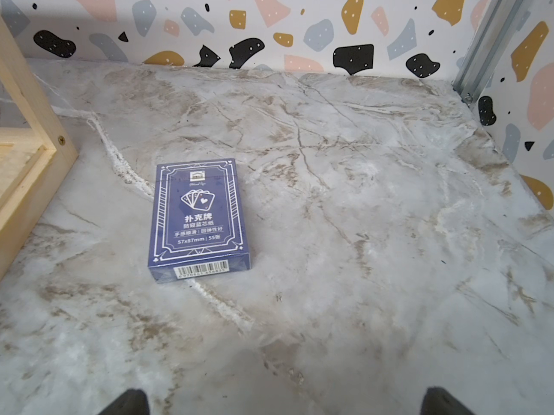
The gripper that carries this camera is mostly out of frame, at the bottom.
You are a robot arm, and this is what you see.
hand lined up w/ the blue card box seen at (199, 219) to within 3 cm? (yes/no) No
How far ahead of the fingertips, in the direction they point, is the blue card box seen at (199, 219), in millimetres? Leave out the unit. 111
